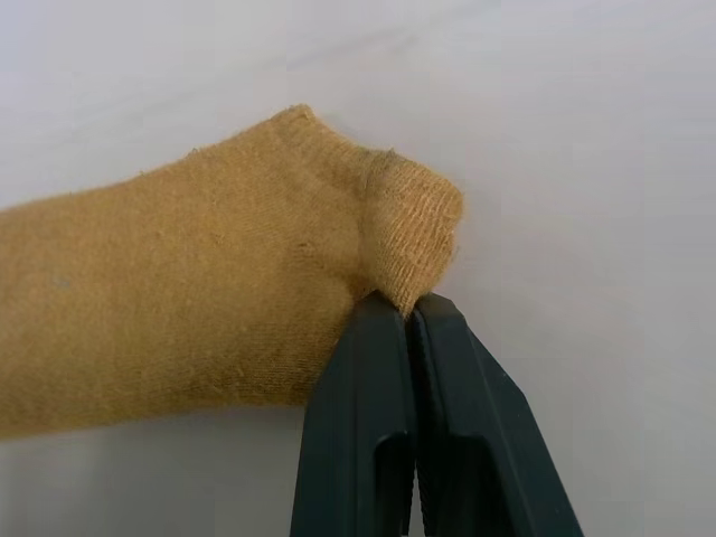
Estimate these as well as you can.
Q1. The surface at (263, 298): more than 2.6 in from the lens or not?
A1. Yep.

Q2. Estimate depth: the surface at (248, 319). Answer in a sentence.
A2. The surface at (248, 319) sits about 3.8 in away.

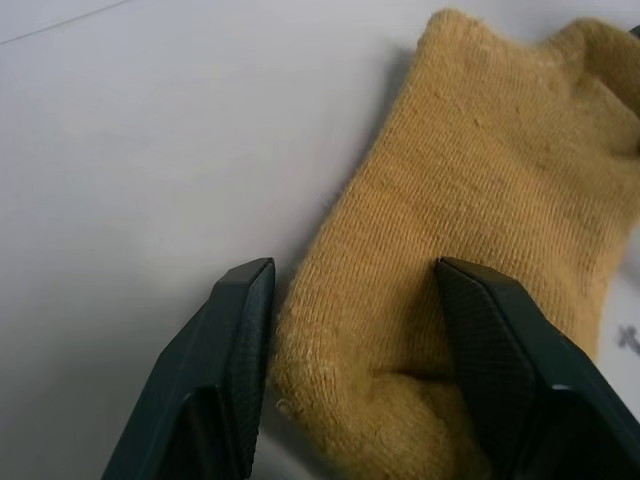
Q3. The surface at (329, 121): more than 3 in from the lens or not?
A3. Yep.

Q4. Estimate depth: the surface at (290, 190). Answer in a sentence.
A4. The surface at (290, 190) sits about 4.6 in away.

